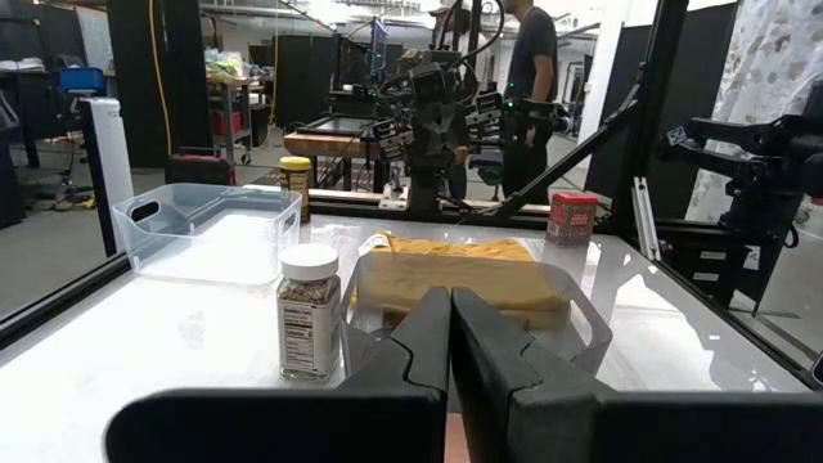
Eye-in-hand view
longest extent of the white-capped jar = 11.3 cm
object width the white cap seen at (306, 259) = 4.1 cm
lens-to-white cap seen at (306, 259) distance = 31.7 cm
the white-capped jar z-depth = 31.6 cm
the white-capped jar width, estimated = 4.5 cm
